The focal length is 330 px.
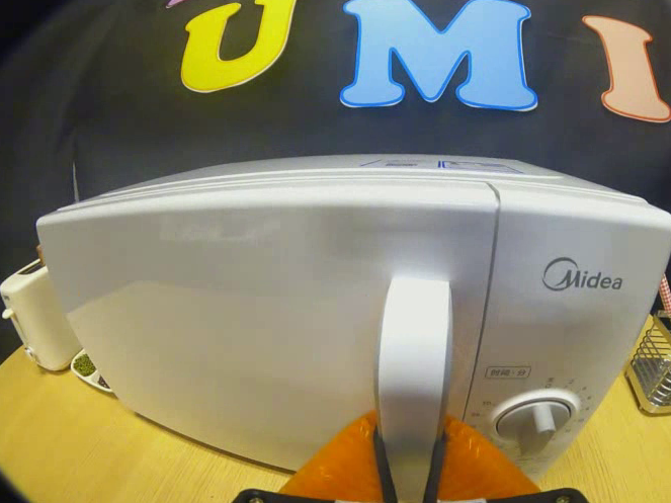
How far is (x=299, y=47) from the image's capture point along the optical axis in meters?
0.517

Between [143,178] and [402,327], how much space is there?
0.797m

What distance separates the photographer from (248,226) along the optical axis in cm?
11.4

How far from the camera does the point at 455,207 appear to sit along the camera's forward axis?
0.301 feet

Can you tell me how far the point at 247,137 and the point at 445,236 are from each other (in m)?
0.597

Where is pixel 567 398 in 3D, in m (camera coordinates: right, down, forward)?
(0.093, 0.069, 0.099)

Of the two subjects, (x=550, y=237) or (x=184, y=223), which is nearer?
(x=550, y=237)

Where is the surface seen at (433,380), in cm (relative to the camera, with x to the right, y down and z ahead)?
(2.7, 4.2, 8.5)

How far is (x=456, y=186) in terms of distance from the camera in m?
0.097

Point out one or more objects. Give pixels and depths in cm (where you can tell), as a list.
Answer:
- toaster (32,318)
- small dish (88,368)
- table (78,454)
- microwave (361,313): 11.4 cm
- door (240,333): 13.6 cm

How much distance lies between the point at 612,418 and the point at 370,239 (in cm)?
31.2

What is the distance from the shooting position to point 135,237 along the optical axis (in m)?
0.137

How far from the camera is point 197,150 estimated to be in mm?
627

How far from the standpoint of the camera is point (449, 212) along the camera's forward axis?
93 millimetres

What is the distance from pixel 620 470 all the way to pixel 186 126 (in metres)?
0.898

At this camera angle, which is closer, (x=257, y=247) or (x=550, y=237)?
(x=550, y=237)

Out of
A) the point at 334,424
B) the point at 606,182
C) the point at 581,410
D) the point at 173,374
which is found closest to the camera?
the point at 581,410

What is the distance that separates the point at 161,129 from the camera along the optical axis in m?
0.634
